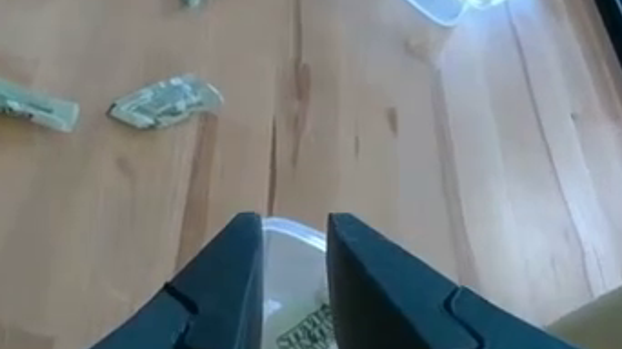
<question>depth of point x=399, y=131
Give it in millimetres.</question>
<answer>Around 393mm.</answer>
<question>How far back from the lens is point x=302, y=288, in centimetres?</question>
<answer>Around 27.6cm.</answer>
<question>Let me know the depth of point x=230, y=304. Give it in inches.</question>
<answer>Around 2.8in.</answer>
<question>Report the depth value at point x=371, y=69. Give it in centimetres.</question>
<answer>Around 41.2cm.</answer>
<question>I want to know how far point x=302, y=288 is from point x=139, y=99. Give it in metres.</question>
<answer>Around 0.128m.</answer>
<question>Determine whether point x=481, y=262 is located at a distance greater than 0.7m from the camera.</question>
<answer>No.</answer>
